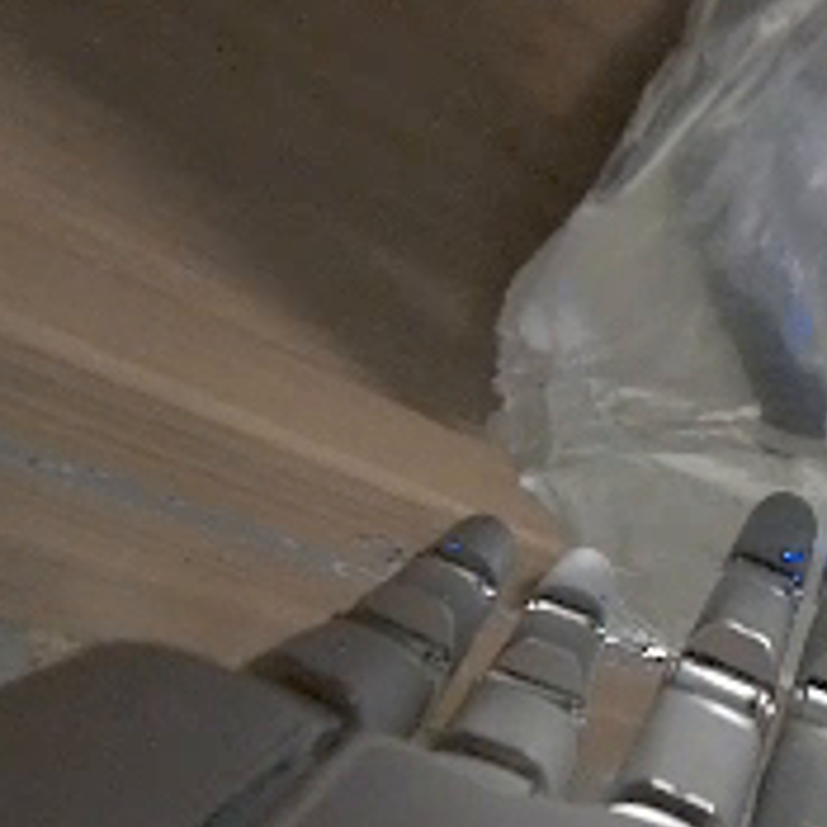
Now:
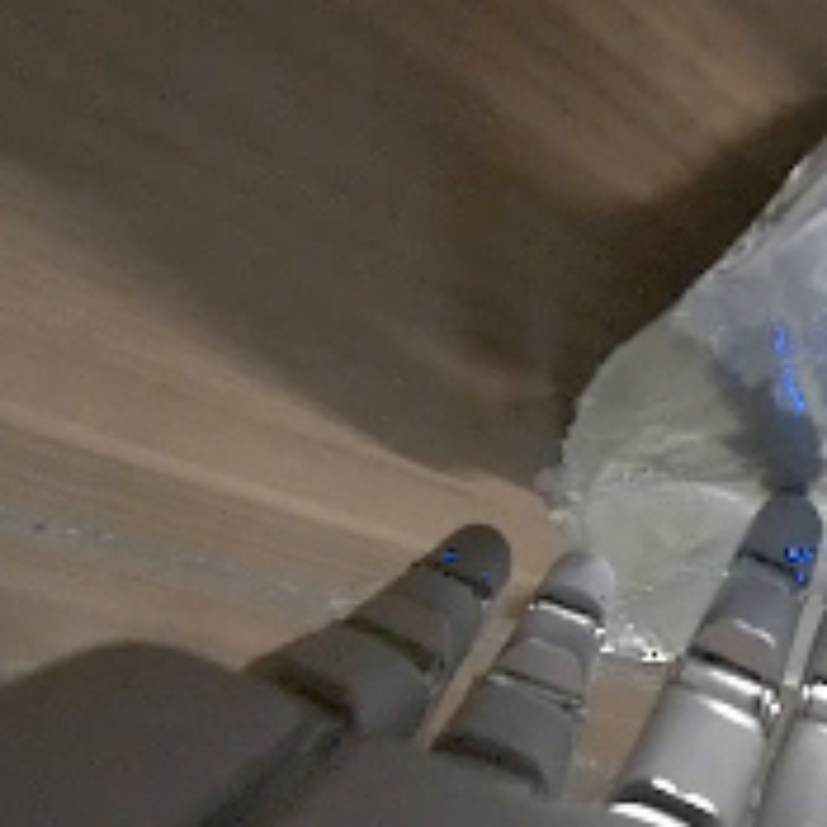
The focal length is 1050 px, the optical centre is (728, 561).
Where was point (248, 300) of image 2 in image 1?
[194, 161]
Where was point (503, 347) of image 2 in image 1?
[459, 225]
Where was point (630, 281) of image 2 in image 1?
[579, 132]
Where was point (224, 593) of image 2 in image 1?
[220, 547]
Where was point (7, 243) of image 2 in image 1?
out of view
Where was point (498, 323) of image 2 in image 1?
[450, 192]
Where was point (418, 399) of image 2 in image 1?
[382, 297]
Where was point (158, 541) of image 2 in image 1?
[154, 483]
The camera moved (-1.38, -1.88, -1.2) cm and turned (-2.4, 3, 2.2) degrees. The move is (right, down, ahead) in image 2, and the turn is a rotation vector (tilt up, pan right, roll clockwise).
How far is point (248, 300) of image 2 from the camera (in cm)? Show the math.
Match in image 1: (194, 161)
Lens distortion: small, but non-square pixels can throw off triangulation
Estimated depth ~ 14.8 cm
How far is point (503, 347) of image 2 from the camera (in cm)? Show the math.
Match in image 1: (459, 225)
Lens distortion: small, but non-square pixels can throw off triangulation
Estimated depth ~ 15.6 cm
